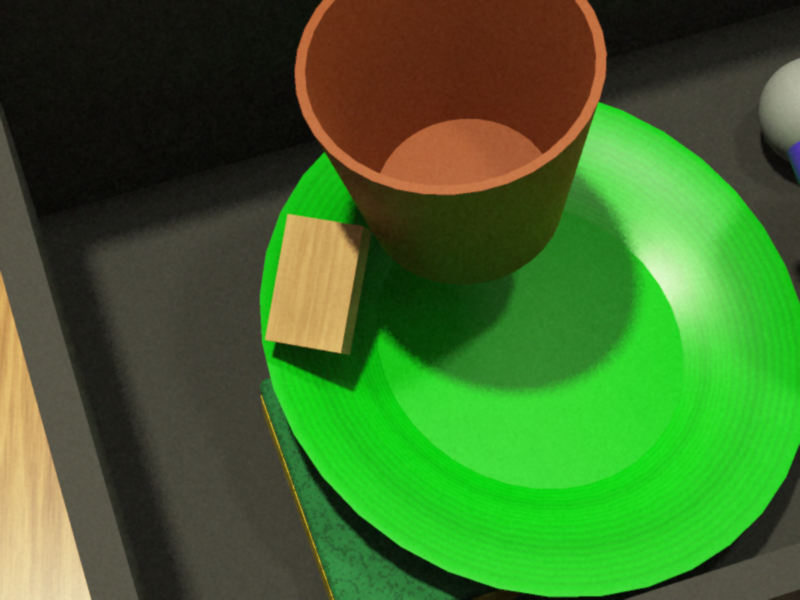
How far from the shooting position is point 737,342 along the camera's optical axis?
2.191ft

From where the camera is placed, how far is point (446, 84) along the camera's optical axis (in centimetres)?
63.6

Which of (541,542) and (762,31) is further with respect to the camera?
(762,31)

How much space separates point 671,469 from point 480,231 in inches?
4.68

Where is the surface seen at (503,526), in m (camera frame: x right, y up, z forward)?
(0.033, -0.072, 0.619)

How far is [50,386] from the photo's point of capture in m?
0.494

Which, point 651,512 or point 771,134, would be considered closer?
point 651,512

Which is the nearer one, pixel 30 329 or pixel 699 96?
pixel 30 329

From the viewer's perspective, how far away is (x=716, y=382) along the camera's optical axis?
662 mm

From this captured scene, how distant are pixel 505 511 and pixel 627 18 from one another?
0.652ft

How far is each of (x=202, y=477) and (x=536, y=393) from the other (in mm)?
116

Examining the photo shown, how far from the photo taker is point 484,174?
2.090 feet

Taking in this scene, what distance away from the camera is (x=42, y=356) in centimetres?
49.7

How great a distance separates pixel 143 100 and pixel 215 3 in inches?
2.08

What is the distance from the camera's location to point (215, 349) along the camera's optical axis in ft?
2.235

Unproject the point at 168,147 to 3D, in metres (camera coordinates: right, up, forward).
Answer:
(-0.081, 0.054, 0.689)

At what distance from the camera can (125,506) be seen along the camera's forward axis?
656mm
